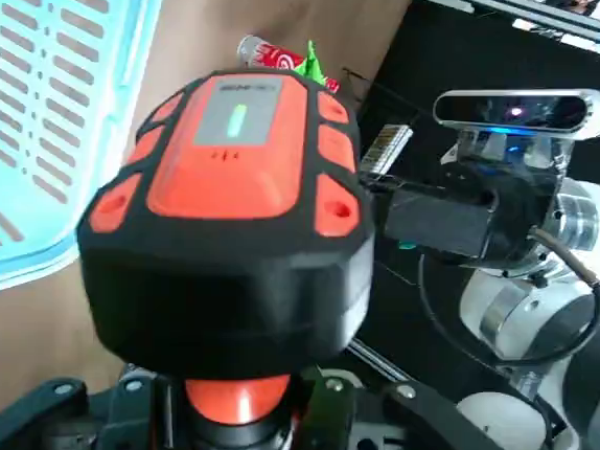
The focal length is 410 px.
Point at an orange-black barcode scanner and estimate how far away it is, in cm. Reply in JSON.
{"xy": [226, 244], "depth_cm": 7.1}
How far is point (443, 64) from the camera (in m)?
1.161
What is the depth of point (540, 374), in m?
0.302
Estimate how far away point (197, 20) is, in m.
0.579
